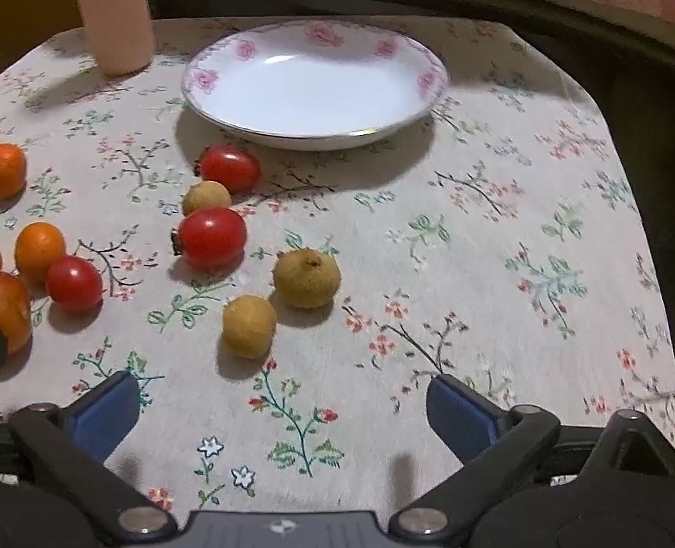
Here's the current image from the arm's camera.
Q: Which sits in front relative to the camera, point (36, 365) or the floral cloth seen at (501, 239)?
A: point (36, 365)
Q: Please report the distance between the lens and point (217, 366). Report lengths in mm.
A: about 197 millimeters
Q: Less than 300 millimeters between the lens and point (226, 124)? (Y/N)
A: Y
Q: In three-dimensional space, how far apart are point (102, 123) and the floral cloth seen at (501, 239), in mm?
A: about 290 millimeters
